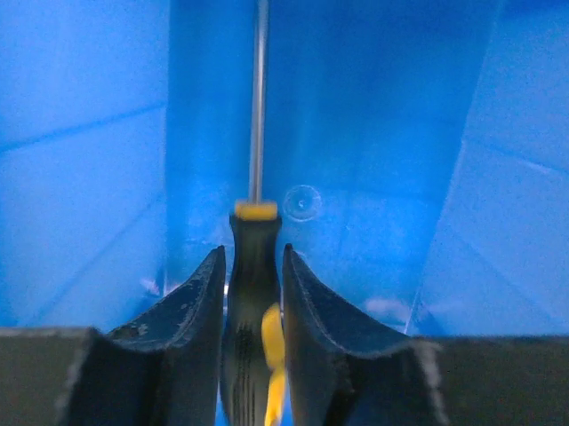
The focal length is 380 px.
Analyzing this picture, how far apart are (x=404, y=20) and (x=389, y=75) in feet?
0.068

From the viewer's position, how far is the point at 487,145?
15.6 centimetres

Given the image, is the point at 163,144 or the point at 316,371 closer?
the point at 316,371

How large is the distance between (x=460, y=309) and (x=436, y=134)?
0.075 m

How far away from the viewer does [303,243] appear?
18.4 cm

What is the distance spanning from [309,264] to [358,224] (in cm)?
3.0

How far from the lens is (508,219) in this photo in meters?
0.143

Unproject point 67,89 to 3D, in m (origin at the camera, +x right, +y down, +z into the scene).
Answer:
(-0.053, -0.030, 0.089)

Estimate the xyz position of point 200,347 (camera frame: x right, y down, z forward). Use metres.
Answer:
(-0.017, 0.027, 0.075)

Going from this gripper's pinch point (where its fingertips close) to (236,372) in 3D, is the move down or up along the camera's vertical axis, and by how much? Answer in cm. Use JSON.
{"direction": "down", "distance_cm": 4.5}

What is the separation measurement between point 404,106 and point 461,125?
0.086 feet

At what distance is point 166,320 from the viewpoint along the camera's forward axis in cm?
7.9

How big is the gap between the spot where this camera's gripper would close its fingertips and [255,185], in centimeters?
3.3

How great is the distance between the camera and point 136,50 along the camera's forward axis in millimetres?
124

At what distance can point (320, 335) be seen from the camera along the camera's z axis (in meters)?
0.071

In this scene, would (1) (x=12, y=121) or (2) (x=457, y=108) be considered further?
(2) (x=457, y=108)

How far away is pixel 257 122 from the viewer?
0.161 meters

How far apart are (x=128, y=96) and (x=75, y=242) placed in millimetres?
52

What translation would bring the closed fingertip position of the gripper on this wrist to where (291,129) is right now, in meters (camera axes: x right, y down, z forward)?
(0.015, -0.053, 0.017)

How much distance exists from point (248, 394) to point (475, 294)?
0.098 metres

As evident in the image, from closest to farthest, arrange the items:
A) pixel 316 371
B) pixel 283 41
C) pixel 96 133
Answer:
pixel 316 371 < pixel 96 133 < pixel 283 41

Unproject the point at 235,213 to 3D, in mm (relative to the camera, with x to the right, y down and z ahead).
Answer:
(-20, 0, 153)

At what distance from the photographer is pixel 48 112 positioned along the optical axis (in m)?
0.083

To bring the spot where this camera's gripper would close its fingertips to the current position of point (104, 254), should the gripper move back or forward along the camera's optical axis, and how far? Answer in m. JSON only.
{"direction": "back", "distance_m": 0.030}

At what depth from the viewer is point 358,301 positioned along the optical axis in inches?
7.71

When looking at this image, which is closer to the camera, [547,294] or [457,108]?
[547,294]

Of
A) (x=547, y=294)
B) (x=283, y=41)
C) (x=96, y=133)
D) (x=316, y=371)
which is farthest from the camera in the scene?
(x=283, y=41)
